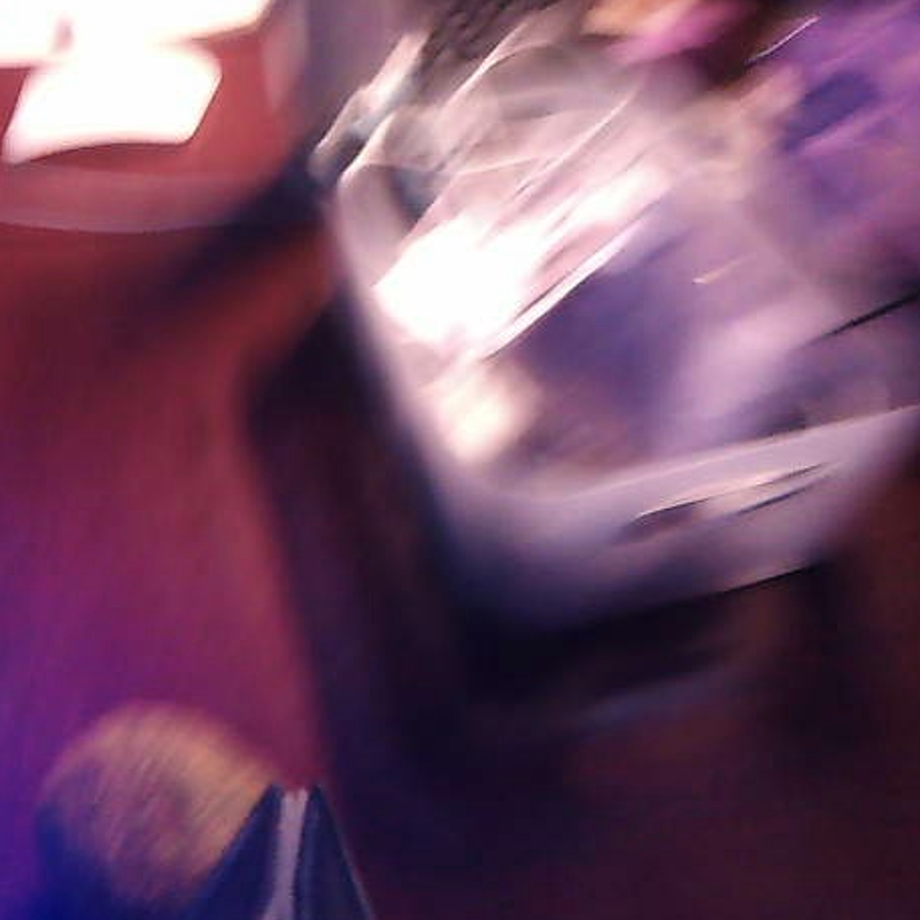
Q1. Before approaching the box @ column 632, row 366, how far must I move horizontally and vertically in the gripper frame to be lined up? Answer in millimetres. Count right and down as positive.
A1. 84, 49

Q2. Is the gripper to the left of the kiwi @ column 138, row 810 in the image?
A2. No

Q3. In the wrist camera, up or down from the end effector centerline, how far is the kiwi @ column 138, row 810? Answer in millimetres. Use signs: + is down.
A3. 114

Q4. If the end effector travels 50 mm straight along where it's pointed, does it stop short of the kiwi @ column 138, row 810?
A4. Yes

